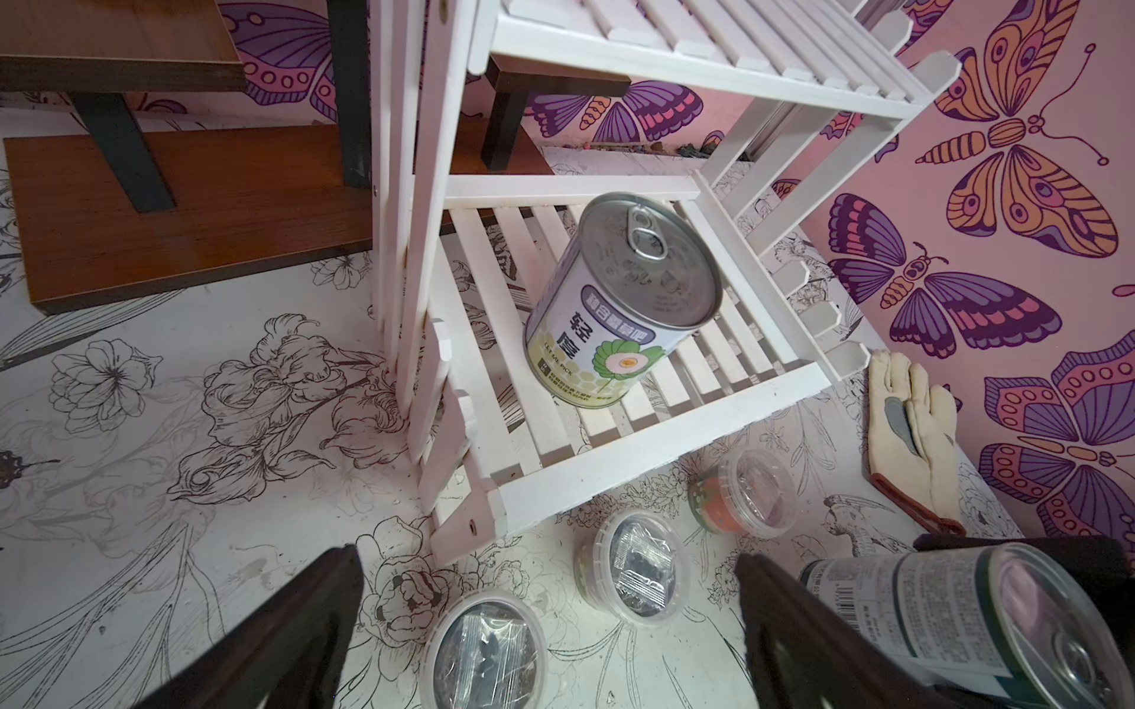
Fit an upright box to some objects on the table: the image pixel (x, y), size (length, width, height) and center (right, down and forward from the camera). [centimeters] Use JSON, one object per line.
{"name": "clear plastic container", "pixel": [635, 569], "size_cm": [7.0, 6.3, 6.6], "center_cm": [3.8, 14.5, 29.6]}

